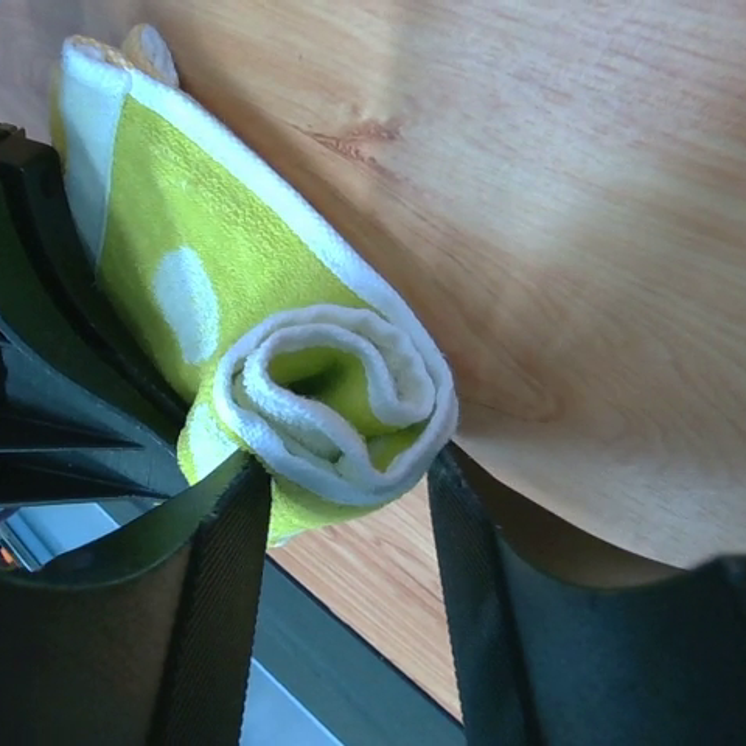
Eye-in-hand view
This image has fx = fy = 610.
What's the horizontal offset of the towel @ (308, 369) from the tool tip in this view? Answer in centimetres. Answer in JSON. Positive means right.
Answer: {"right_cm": -0.9}
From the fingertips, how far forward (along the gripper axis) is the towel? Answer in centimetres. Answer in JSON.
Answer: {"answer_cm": 0.6}
